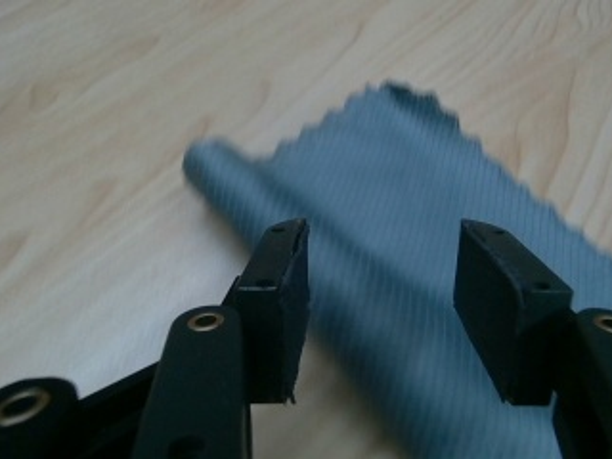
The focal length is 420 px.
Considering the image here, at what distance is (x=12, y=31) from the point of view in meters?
0.21

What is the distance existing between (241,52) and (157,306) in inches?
5.06

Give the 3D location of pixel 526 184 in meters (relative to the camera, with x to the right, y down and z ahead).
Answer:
(0.096, -0.020, 0.172)

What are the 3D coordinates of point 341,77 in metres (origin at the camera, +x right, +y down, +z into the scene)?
(0.018, -0.073, 0.200)

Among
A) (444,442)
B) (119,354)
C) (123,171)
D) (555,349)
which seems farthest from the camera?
(123,171)

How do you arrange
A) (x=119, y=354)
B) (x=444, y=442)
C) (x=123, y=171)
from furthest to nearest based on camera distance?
(x=123, y=171) → (x=119, y=354) → (x=444, y=442)

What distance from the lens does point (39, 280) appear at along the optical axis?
0.514 feet

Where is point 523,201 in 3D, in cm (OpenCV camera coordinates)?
(9.1, -1.2, 16.7)

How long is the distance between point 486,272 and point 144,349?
0.12m

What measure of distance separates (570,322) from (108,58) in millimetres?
218

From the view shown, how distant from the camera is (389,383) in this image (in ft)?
0.43

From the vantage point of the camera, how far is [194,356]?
0.207ft

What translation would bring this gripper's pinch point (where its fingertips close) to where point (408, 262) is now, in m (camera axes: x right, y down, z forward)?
(0.019, 0.005, 0.043)

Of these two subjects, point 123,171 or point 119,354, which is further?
point 123,171

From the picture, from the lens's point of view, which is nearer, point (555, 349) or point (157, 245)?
point (555, 349)

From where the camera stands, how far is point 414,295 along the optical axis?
139mm

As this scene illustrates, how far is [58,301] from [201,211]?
5.8cm

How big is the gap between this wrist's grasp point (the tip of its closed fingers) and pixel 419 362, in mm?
40

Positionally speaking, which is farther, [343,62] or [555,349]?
[343,62]

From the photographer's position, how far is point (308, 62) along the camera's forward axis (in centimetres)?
20.4

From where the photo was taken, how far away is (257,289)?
0.242 feet

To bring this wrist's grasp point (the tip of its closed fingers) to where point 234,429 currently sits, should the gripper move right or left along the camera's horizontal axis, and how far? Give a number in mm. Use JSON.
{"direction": "left", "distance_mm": 28}

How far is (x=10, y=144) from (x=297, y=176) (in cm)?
12.0

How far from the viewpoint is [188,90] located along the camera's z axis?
0.20 meters

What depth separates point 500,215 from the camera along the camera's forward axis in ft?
0.54

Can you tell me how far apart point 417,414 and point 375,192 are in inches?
3.48

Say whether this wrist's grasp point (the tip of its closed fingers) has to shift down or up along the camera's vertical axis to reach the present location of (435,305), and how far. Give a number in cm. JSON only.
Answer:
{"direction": "down", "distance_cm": 1.8}
